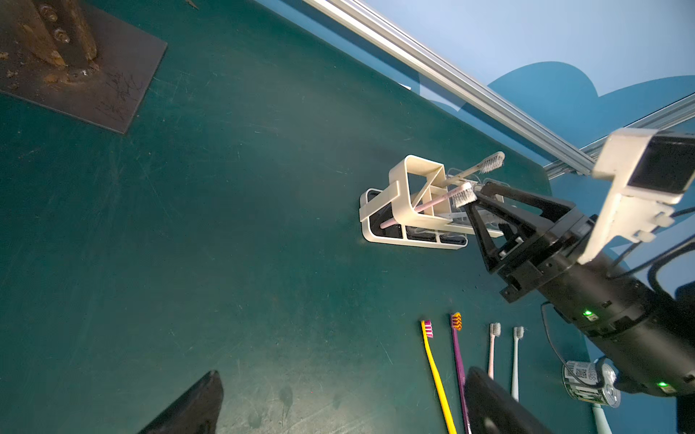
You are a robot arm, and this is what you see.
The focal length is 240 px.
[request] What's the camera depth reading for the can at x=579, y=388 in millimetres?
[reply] Approx. 492 mm
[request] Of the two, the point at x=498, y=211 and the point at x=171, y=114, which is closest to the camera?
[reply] The point at x=498, y=211
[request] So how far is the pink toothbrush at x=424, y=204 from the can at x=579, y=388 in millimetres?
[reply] Approx. 549 mm
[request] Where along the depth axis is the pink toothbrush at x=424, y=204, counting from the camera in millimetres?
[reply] Approx. 279 mm
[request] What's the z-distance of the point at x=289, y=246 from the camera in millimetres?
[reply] Approx. 326 mm
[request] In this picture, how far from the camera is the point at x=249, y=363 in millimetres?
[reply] Approx. 274 mm
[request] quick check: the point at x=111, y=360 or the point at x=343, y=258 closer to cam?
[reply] The point at x=111, y=360
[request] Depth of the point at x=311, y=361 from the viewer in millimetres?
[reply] Approx. 304 mm
